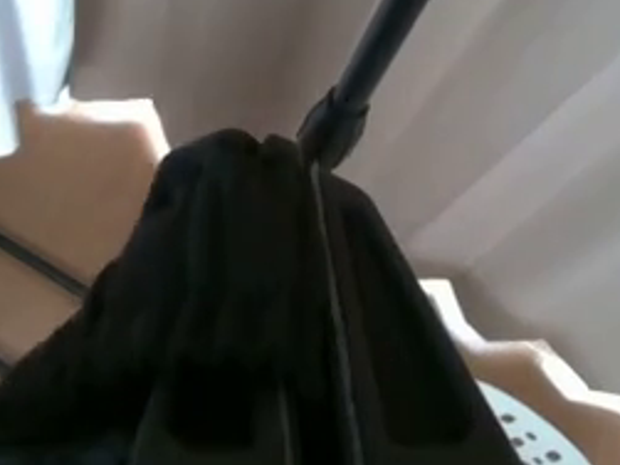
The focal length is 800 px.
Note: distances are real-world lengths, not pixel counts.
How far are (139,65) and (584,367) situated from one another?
2.735 ft

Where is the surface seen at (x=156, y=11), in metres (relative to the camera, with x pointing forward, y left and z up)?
(1.056, 0.204, 0.293)

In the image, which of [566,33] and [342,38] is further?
[342,38]

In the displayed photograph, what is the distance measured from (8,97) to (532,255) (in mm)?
726

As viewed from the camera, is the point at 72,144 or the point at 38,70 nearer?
the point at 38,70

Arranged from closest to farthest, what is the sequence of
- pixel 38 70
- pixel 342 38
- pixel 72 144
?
pixel 38 70 < pixel 342 38 < pixel 72 144

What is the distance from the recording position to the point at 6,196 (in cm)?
123.6

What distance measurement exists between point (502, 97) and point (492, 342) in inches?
21.64

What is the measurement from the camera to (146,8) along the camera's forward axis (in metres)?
1.06

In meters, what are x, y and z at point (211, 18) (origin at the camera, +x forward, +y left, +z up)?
(1.000, 0.124, 0.266)

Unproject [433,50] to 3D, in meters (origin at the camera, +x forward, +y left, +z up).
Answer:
(0.956, -0.141, 0.210)

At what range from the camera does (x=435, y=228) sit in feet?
3.90

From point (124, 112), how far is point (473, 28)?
67.2cm

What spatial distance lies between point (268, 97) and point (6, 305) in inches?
19.59

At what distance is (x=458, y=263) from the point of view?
1.25m

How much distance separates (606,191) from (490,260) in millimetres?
252

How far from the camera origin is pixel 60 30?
31.08 inches

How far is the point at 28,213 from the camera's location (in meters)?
1.24

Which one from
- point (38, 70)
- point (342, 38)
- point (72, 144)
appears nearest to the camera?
point (38, 70)

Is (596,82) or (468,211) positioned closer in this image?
(596,82)

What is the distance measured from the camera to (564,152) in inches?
37.76

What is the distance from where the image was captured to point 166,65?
1144 mm

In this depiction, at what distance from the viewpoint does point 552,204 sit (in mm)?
1045
